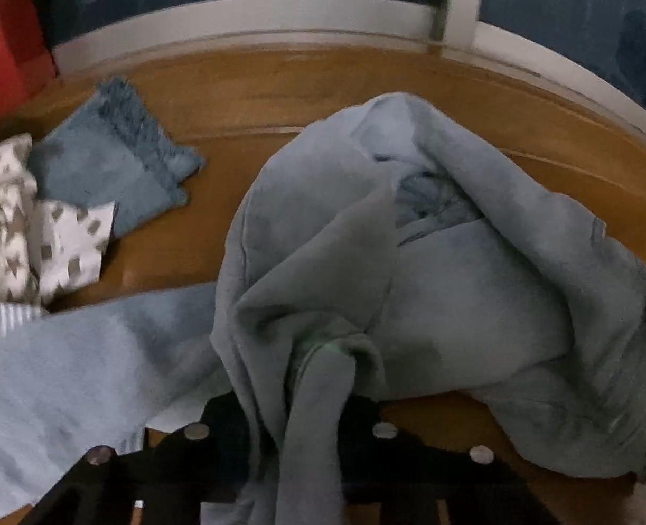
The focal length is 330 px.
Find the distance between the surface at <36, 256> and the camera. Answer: 167 millimetres
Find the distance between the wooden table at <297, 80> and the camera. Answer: 265 millimetres
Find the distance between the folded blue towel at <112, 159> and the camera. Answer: 246 millimetres
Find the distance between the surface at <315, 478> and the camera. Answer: 66 millimetres
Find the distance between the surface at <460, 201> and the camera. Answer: 175 millimetres
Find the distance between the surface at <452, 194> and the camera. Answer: 177 millimetres
